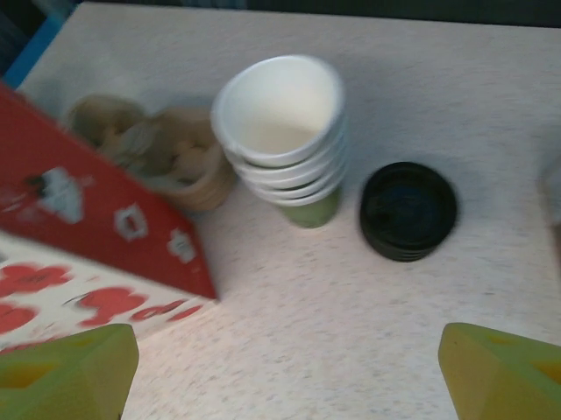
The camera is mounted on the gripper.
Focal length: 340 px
<question>In the image, does the gripper appear to the left of the bag at 79,244?
A: No
B: Yes</question>
<answer>A</answer>
<question>gripper right or left of the loose black lids?
A: right
B: left</question>
<answer>B</answer>
<question>depth check: moving the bag at 79,244 to the loose black lids, does it go closer to the camera or farther from it?
A: farther
B: closer</question>
<answer>A</answer>
